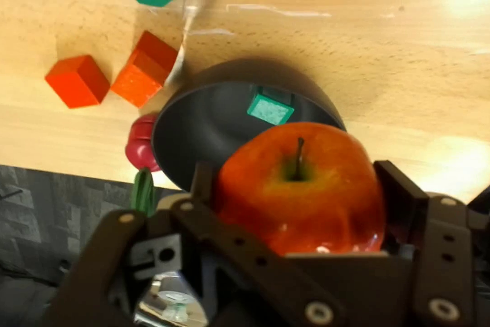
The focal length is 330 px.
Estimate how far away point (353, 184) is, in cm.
12.9
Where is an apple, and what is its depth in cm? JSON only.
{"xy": [304, 200], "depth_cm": 12.4}
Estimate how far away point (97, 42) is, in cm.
28.9
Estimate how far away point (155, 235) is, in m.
0.11
